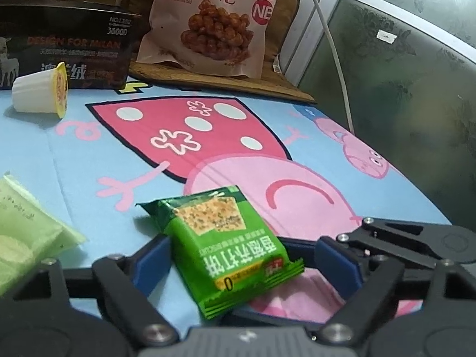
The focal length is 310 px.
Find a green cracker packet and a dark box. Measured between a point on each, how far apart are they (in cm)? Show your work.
Green cracker packet: at (232, 250), depth: about 15.2 cm
Dark box: at (39, 46), depth: about 21.8 cm
Offset across the image: about 24.4 cm
Depth offset = 21.8 - 15.2 = 6.6 cm
Straight-line distance = sqrt(offset across the image^2 + depth offset^2) = sqrt(24.4^2 + 6.6^2) = 25.3 cm
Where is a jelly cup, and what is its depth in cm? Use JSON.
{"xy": [41, 91], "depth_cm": 18.9}
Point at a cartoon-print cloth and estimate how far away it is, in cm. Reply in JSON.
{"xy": [35, 152], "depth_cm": 17.3}
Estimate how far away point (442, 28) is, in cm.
42.3
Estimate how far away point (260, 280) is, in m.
0.15
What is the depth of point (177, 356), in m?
0.05
